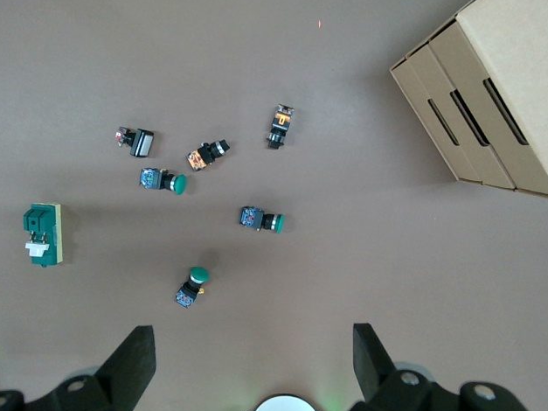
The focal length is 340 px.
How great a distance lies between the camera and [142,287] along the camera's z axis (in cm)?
69.0

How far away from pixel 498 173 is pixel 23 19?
83.6 centimetres

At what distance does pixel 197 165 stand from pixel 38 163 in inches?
12.71

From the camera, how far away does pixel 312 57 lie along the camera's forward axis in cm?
59.9

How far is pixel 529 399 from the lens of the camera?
688mm

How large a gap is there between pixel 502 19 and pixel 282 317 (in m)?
0.584

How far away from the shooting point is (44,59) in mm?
623

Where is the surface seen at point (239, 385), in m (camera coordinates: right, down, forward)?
(-0.073, 0.383, 0.716)

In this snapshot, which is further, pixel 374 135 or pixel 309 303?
pixel 309 303

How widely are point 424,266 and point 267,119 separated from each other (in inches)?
16.22

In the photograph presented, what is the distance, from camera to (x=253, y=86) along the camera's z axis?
24.11 inches

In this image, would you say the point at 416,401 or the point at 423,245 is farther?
the point at 423,245

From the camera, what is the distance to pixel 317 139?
62.3 centimetres

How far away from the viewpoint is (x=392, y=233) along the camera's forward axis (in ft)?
2.119

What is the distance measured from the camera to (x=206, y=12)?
0.596 m

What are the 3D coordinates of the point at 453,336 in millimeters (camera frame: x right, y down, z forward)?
(363, 265, 675)

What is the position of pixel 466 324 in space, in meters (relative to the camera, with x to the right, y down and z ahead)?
(0.386, 0.240, 0.669)

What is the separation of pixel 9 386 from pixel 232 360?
502 mm

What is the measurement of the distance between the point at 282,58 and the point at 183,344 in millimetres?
602

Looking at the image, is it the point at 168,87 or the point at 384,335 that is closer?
the point at 168,87

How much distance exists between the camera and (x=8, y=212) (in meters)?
0.678

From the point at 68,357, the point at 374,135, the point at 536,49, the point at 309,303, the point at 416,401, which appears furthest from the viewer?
the point at 68,357

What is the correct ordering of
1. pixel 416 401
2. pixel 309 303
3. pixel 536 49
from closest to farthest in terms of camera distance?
pixel 416 401, pixel 536 49, pixel 309 303
